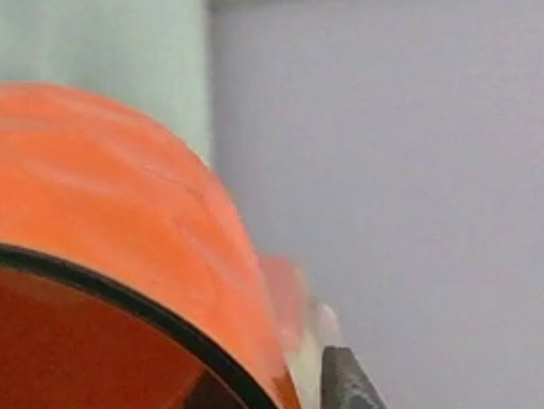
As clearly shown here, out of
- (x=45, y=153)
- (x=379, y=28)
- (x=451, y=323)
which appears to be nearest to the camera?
(x=45, y=153)

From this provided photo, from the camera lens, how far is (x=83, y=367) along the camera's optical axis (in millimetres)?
175

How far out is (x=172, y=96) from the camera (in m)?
0.864

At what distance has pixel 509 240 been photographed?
909 millimetres

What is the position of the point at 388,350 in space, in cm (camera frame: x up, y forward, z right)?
(-14.9, 91.3, 11.9)

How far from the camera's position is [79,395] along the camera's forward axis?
6.87 inches

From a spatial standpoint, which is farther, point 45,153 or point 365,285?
point 365,285

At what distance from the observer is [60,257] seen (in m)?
0.097

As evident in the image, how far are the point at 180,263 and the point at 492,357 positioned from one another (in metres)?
0.822

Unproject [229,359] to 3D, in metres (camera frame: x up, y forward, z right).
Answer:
(-0.017, 0.100, -0.005)

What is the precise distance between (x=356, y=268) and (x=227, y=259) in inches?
32.32

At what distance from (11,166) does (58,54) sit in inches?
21.35

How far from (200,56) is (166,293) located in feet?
2.917

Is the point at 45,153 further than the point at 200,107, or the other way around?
the point at 200,107

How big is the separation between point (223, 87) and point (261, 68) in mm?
47

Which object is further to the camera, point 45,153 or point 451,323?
point 451,323

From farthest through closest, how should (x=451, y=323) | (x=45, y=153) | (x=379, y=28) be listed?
(x=379, y=28)
(x=451, y=323)
(x=45, y=153)

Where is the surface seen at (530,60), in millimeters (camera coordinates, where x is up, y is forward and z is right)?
(149, 945, 270)

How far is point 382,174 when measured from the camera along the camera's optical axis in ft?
3.138

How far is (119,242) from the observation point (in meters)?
0.107

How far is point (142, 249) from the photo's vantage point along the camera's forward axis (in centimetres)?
10.8

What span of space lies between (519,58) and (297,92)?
9.38 inches

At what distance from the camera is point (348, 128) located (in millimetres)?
978
